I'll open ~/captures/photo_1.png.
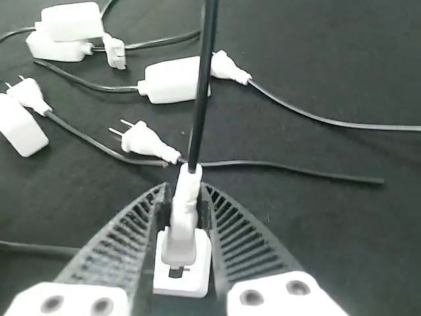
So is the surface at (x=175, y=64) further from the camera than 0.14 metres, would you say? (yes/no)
Yes.

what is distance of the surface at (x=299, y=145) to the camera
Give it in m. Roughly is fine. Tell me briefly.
Its depth is about 0.19 metres.

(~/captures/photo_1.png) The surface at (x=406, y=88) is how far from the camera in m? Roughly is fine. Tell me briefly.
The camera is 0.21 metres from the surface at (x=406, y=88).

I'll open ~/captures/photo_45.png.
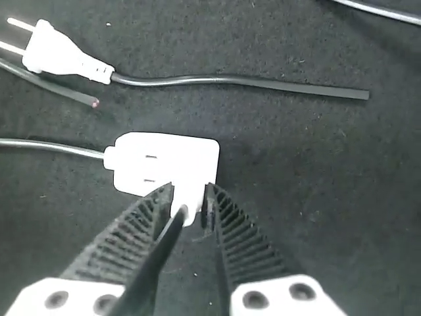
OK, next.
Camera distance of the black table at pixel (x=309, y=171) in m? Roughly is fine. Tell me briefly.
Around 0.15 metres.

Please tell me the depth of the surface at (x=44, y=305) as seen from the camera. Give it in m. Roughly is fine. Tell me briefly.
Looks like 0.07 metres.

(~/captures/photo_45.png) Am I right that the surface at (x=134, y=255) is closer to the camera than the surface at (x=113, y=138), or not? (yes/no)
Yes.

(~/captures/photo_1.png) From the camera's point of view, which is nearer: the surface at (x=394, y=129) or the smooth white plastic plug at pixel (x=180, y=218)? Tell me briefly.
I'd say the smooth white plastic plug at pixel (x=180, y=218).

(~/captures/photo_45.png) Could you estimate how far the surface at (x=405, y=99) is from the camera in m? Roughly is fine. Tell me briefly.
Its depth is about 0.15 metres.

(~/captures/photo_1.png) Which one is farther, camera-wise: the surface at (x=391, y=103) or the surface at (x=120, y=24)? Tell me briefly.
The farther one is the surface at (x=120, y=24).

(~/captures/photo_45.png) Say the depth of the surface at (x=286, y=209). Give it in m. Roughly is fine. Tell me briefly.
0.16 metres, roughly.

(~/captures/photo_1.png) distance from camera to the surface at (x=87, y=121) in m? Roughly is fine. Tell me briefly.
Approximately 0.22 metres.

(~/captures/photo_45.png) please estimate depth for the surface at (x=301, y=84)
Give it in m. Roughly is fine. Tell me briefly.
Close to 0.14 metres.

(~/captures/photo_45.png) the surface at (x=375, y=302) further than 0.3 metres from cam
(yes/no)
No.

